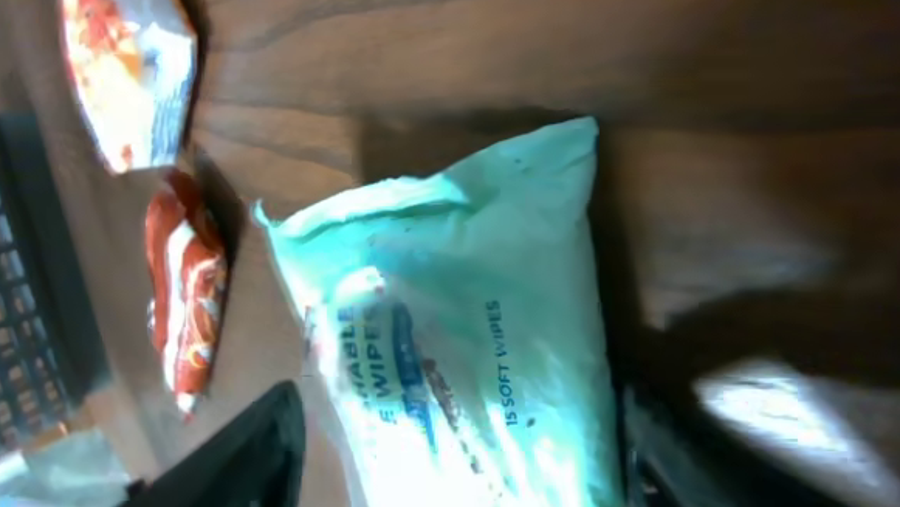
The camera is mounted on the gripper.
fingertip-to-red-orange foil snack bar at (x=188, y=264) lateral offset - Left: 10.7 cm
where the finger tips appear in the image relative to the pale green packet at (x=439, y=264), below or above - Below
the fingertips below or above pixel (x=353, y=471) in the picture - Above
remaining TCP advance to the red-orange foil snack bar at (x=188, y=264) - 11.0 cm
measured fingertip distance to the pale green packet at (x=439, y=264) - 3.2 cm
